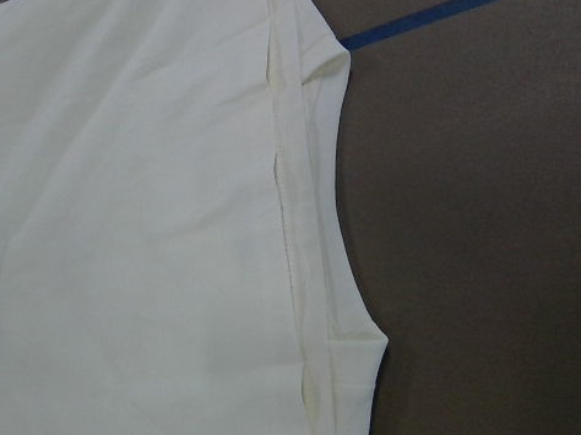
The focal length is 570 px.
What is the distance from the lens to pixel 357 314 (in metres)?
0.287

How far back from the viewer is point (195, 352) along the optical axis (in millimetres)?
320

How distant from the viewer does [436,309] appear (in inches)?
10.70

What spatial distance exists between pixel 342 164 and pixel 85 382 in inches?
8.08

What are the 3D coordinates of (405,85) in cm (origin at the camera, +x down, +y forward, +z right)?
(-7.3, 31.3, 6.3)

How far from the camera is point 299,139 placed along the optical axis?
32.6 centimetres

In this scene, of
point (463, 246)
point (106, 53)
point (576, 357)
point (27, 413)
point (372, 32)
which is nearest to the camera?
point (576, 357)

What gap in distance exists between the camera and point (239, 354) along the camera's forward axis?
0.307 meters

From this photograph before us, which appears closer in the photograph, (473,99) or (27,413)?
(473,99)

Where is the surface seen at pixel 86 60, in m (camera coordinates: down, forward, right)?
(-0.121, 0.435, -0.157)

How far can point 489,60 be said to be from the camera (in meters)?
0.296

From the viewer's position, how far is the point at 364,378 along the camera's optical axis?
0.275 metres

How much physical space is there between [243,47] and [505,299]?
8.84 inches

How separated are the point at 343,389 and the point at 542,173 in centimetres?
14.0

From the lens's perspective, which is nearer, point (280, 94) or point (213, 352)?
point (213, 352)

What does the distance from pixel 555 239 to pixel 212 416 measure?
0.637 feet

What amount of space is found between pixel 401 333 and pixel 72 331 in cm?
21.3

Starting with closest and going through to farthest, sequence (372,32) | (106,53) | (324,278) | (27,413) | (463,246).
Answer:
(463,246) → (324,278) → (372,32) → (27,413) → (106,53)

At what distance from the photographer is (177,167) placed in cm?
36.5

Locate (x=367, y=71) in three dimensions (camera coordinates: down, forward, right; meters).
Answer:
(-0.084, 0.326, 0.044)

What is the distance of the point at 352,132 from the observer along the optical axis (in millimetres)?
319

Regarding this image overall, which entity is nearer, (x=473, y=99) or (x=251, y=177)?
(x=473, y=99)

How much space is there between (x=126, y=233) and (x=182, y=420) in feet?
0.410
